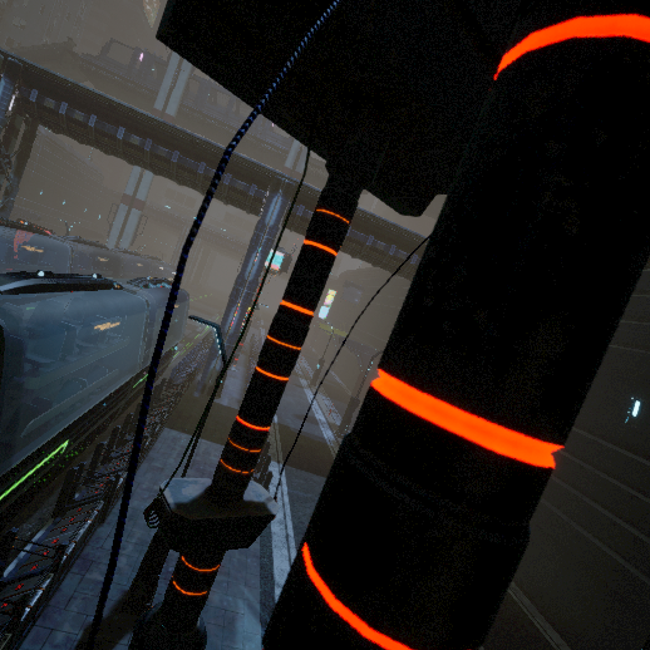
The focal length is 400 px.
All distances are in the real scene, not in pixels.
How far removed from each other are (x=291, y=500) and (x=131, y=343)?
7.82 metres

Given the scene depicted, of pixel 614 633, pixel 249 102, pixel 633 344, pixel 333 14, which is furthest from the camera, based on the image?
pixel 633 344

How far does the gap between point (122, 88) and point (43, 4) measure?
32.7 meters

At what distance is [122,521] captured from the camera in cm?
77

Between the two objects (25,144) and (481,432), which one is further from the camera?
(25,144)

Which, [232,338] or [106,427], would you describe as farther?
[232,338]

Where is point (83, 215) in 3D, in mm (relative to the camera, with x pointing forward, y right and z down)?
(58571, -35927, -16209)

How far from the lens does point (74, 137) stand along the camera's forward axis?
66.5 ft

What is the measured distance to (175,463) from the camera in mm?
13164

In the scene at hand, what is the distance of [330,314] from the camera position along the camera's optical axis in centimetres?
6354

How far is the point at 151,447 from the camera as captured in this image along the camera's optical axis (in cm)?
1330

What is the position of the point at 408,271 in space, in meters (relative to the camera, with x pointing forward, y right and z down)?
(22.65, 4.57, -2.95)

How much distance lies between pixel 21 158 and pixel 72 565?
21.9 meters

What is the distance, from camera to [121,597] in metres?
7.51

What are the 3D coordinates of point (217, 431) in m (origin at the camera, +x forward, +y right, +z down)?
(17.24, -4.73, 4.64)

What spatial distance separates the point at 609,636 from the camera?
1116 centimetres

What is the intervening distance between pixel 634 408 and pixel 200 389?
59.7ft

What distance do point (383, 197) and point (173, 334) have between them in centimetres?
2013

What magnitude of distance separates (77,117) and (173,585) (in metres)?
22.5

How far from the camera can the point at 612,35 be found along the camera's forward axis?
0.45m

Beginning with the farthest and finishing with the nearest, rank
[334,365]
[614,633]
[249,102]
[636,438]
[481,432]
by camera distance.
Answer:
1. [334,365]
2. [636,438]
3. [614,633]
4. [249,102]
5. [481,432]

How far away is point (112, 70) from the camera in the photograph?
40115 mm

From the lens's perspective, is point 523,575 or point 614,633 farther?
point 523,575
